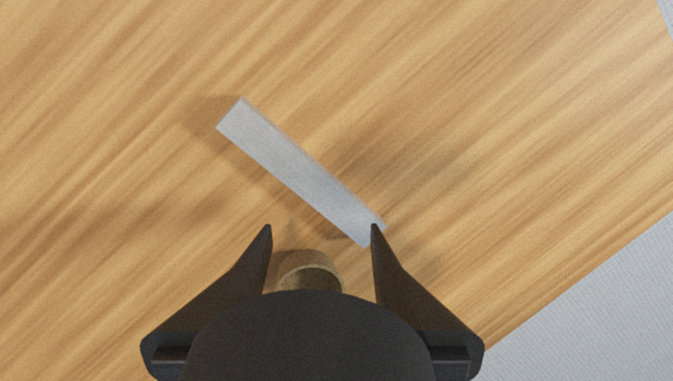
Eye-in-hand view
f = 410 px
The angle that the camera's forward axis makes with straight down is 24°.
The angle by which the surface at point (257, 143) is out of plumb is 90°.
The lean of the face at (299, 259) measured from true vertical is 6°.
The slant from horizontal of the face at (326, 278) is 0°.
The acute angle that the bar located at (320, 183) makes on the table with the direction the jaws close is 45°.
